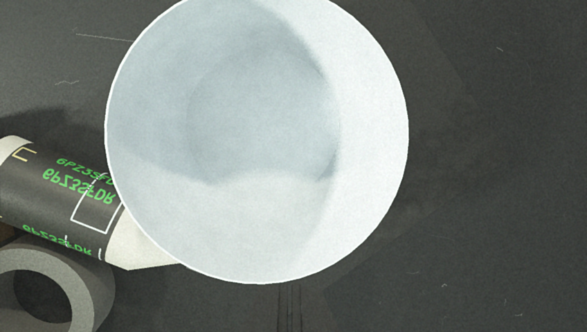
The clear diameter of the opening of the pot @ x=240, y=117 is 181 mm.
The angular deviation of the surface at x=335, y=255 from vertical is 2 deg.
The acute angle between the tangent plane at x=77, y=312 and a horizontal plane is 0 deg.
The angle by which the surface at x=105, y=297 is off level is 90 deg.
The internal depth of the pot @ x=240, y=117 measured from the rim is 124 mm.
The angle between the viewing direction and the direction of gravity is 10 deg.
